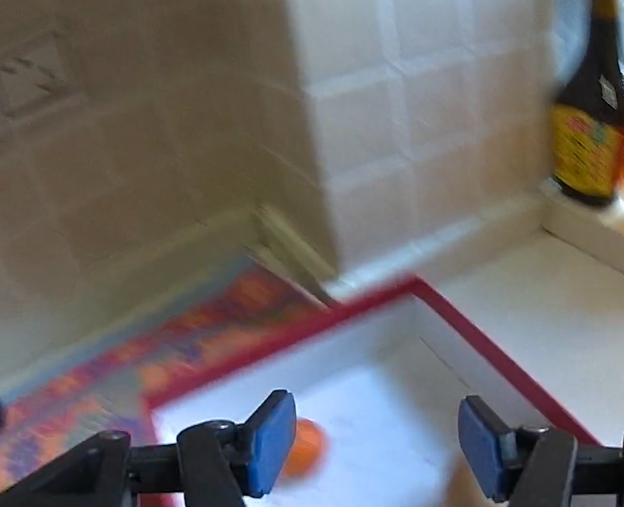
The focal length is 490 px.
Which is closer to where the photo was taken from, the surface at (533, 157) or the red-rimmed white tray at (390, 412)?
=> The red-rimmed white tray at (390, 412)
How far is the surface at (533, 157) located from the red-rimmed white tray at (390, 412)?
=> 293 millimeters
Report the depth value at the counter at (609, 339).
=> 354 millimeters
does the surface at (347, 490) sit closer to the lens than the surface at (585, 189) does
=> Yep
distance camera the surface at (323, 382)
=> 378 millimeters
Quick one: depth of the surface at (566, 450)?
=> 76 millimeters
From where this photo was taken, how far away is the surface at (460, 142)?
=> 410 millimeters
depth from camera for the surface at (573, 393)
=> 323 millimeters
